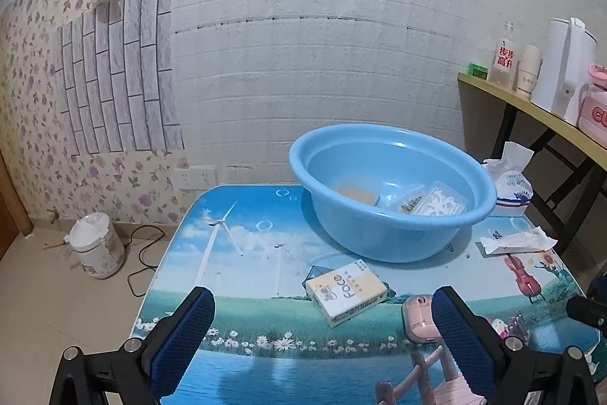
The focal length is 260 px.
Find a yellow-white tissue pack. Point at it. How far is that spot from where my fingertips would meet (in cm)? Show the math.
Where the fingertips would meet: pixel (322, 281), depth ~ 13.1 cm
Yellow-white tissue pack: pixel (344, 297), depth ~ 22.2 cm
Forward = object depth - fingertip depth = 22.2 - 13.1 = 9.1 cm
Right of the fingertips ~ 2.0 cm
Down from the fingertips ~ 3.9 cm
Straight-line distance = sqrt(forward**2 + right**2 + down**2) = sqrt(9.1**2 + 2.0**2 + 3.9**2) = 10.1 cm
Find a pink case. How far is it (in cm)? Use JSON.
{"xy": [418, 319], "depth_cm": 19.9}
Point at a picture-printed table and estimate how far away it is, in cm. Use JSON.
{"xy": [256, 382], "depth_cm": 17.1}
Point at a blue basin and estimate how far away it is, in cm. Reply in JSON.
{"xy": [391, 193], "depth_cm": 39.7}
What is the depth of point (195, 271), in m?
0.26
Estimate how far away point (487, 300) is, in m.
0.24
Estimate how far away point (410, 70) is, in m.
0.65
